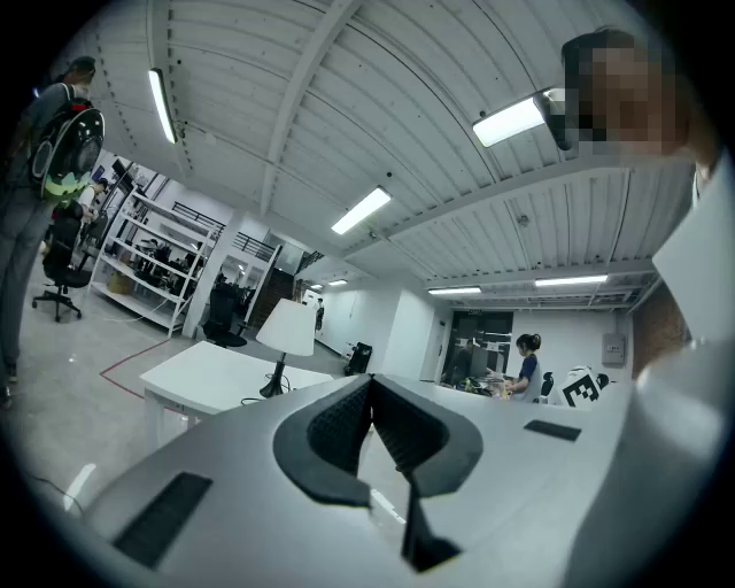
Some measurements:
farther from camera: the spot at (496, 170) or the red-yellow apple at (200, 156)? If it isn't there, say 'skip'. skip
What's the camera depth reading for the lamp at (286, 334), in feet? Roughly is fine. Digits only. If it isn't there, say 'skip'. 2
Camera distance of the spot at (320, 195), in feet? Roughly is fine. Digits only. 8
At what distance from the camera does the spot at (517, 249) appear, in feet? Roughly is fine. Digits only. 7
